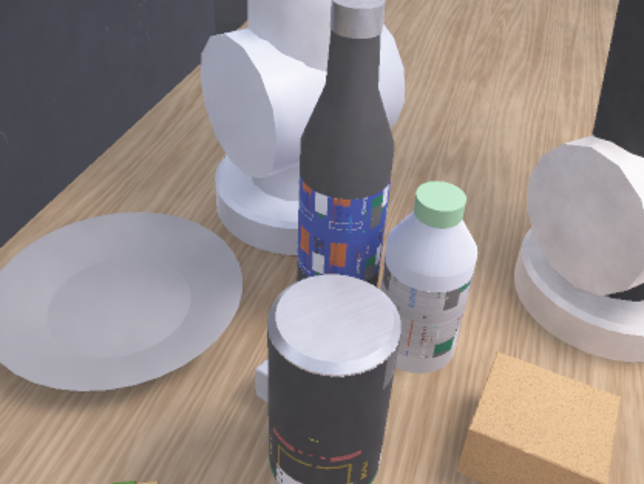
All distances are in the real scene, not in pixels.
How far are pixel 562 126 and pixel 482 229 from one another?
222 mm

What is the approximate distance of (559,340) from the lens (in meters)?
0.491

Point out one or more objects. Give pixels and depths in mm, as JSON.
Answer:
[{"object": "box", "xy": [542, 438], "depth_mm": 377}, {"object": "bottle", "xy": [430, 276], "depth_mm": 406}, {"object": "can", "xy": [329, 385], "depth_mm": 317}]

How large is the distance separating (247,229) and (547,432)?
0.889 feet

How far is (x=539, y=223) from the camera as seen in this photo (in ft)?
1.582

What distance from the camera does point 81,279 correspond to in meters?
0.514

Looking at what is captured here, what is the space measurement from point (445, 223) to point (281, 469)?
166 mm

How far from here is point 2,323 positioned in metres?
0.463

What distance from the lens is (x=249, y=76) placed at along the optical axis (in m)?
0.464

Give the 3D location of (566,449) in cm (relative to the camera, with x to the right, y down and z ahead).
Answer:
(13.3, 11.2, 37.2)

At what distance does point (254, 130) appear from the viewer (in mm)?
488

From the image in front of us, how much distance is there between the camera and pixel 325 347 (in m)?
0.319

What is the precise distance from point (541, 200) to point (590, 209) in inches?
1.75

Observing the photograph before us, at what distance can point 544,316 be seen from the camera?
49.0 centimetres

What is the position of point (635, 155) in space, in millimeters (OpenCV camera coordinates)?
(195, -54, 413)
